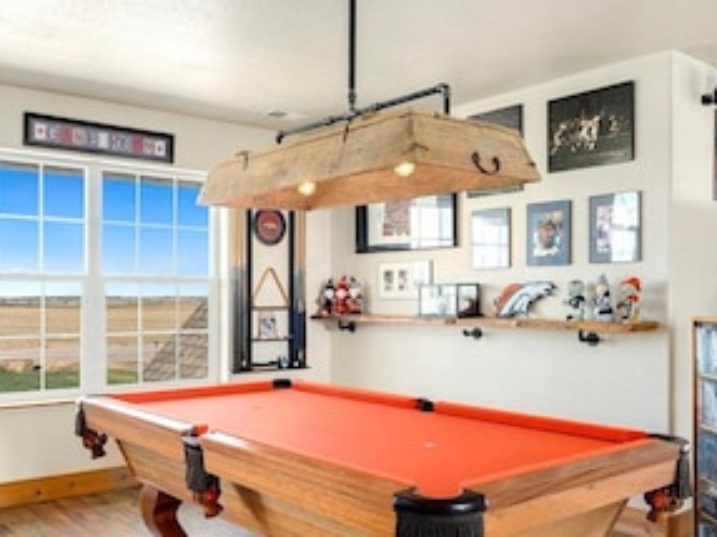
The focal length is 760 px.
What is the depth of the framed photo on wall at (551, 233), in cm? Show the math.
Edge pixels: (548, 200), (547, 266)
Actual size ≈ 40.0 cm
Apparent size = √((548 - 547)² + (266 - 200)²) = 66 px
Distance from the camera = focal length · actual size / apparent size = 760 · 40.0 / 66 = 460.6 cm
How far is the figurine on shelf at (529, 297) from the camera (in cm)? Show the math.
Edge pixels: (494, 302), (555, 290)
Actual size ≈ 38.7 cm
Apparent size = √((555 - 494)² + (302 - 290)²) = 62 px
Distance from the camera = focal length · actual size / apparent size = 760 · 38.7 / 62 = 474.4 cm
